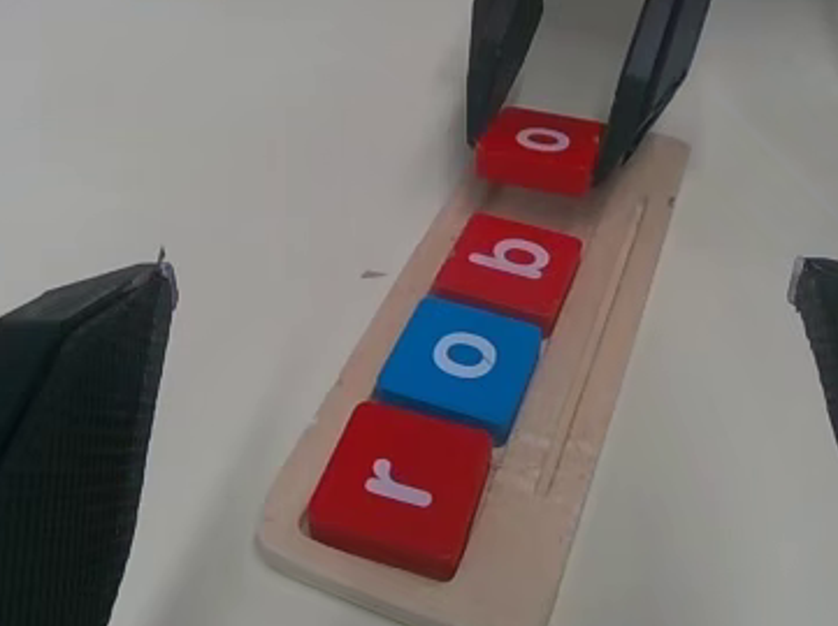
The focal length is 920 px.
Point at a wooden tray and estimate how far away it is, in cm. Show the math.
Position in the image: (597, 418)
Edge pixels: (366, 330), (614, 407)
Apparent span = √((614 − 366)² + (407 − 330)²) = 260 px
Actual span ≈ 6.0 cm
Depth = focal length × actual span ÷ apparent span = 920 × 6.0 ÷ 260 = 21.2 cm
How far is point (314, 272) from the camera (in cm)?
24.0
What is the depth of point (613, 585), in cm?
17.1
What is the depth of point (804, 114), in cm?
29.5
